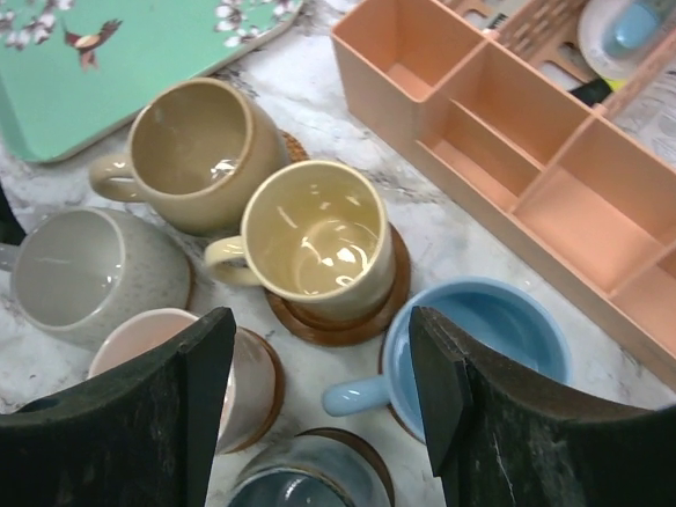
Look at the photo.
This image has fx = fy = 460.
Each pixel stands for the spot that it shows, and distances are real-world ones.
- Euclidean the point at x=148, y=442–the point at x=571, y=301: 30.6 cm
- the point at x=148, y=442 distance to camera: 8.0 cm
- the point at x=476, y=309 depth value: 30.0 cm
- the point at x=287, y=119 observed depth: 39.0 cm
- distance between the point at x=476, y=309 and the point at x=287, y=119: 22.1 cm
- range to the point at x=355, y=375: 32.4 cm
